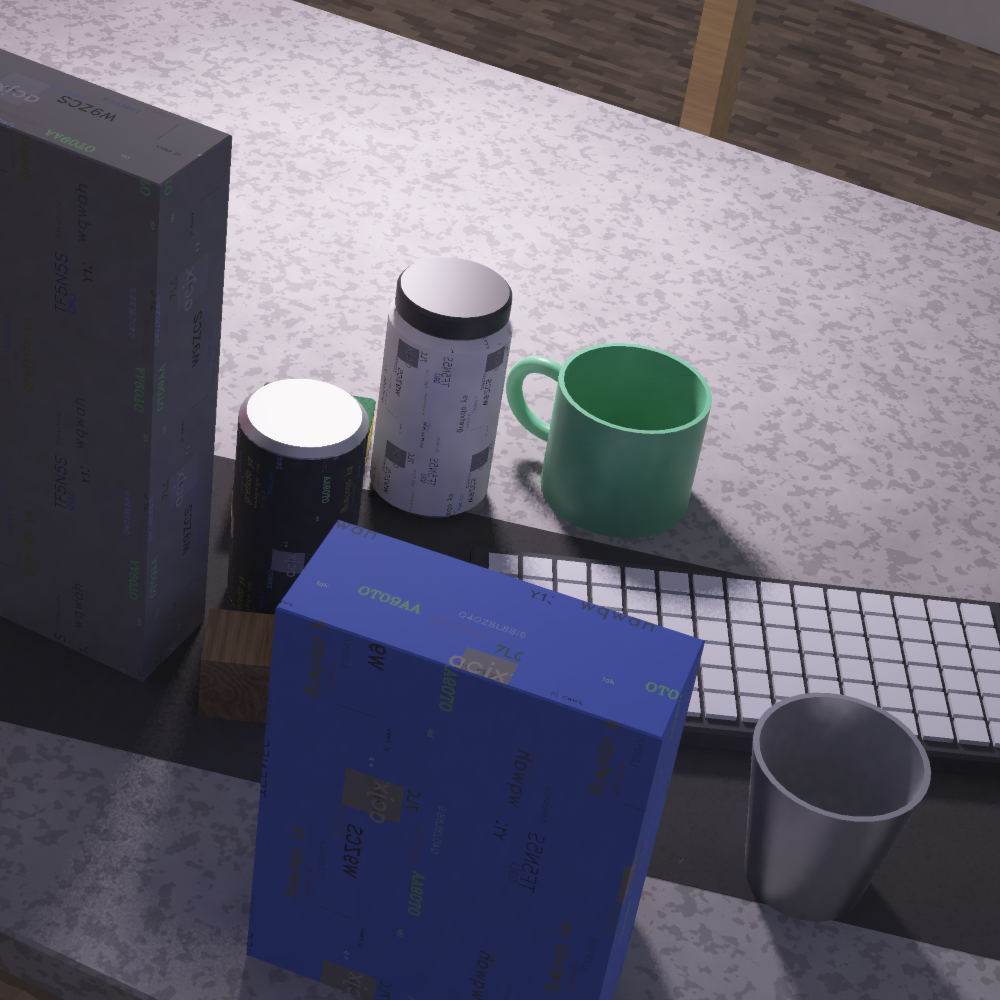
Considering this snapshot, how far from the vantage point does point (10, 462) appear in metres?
1.040

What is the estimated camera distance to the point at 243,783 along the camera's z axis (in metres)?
1.037

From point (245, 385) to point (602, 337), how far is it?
243 millimetres

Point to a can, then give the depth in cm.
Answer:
(291, 484), 106.2 cm

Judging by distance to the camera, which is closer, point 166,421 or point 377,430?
point 166,421

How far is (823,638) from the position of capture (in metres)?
1.152

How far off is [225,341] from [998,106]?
100.65 inches

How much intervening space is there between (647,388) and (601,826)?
1.551 ft

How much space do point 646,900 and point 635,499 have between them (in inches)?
10.81

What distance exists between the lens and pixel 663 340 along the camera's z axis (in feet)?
4.577

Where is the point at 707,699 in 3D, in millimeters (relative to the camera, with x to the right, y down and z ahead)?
(107, 103, 1101)

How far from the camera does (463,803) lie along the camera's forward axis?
853mm

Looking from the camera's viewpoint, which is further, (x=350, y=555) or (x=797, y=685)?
(x=797, y=685)

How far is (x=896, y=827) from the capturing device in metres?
0.970

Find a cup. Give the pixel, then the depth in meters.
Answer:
[833, 776], 1.037 meters

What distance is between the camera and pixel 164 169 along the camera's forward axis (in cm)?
91.5

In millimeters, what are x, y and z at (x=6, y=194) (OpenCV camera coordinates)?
(-220, -136, 948)

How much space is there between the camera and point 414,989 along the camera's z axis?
92.8 cm

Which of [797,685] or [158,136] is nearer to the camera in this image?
[158,136]
